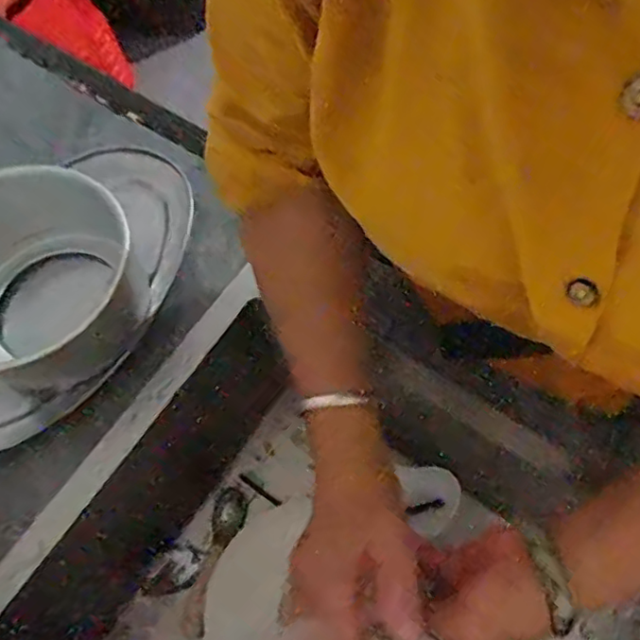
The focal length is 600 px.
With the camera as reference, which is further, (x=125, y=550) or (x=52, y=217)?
(x=125, y=550)

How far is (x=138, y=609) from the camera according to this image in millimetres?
572

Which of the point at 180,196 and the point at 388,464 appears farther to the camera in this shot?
the point at 180,196

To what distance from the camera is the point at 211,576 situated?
0.605 meters

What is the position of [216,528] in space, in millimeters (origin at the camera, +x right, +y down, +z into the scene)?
(-103, 212, 620)

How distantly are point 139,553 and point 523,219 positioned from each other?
49.4 centimetres

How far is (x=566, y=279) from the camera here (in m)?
0.248

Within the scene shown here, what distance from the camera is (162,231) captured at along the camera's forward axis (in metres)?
0.536

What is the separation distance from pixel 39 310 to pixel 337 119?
1.202ft

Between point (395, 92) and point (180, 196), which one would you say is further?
point (180, 196)

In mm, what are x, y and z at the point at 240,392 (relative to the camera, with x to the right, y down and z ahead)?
(-81, 77, 644)

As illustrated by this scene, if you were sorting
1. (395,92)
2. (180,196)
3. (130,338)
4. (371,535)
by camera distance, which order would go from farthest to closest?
(180,196) > (130,338) > (371,535) > (395,92)

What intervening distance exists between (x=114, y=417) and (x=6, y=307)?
0.135 m

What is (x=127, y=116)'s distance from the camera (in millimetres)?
599

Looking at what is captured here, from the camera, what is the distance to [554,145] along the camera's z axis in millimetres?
237

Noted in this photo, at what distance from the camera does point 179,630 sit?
1.900ft

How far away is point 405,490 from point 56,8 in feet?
4.484

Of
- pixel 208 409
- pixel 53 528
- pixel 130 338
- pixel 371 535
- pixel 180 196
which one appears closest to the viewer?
pixel 371 535

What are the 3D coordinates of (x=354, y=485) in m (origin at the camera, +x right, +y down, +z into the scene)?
(0.021, 0.102, 0.367)

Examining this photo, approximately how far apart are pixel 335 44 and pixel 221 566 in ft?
1.708

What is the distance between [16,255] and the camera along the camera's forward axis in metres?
0.529

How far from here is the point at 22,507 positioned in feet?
1.547

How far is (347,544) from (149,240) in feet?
1.009
